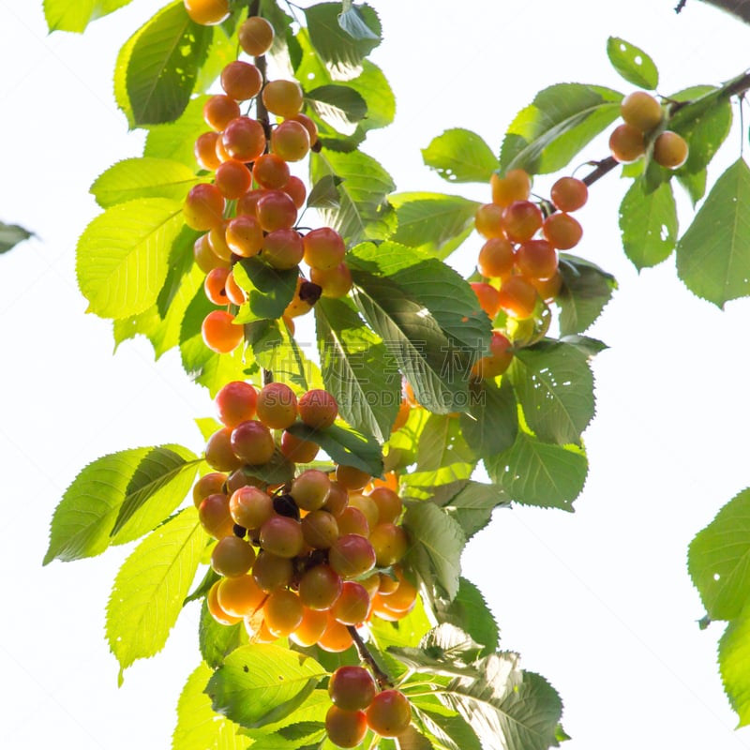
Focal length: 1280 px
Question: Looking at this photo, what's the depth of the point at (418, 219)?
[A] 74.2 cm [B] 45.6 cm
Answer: [A]

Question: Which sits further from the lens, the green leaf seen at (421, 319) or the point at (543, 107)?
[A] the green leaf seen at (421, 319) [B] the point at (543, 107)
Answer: [B]

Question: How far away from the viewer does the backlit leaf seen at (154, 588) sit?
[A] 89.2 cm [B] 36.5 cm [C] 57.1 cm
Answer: [C]

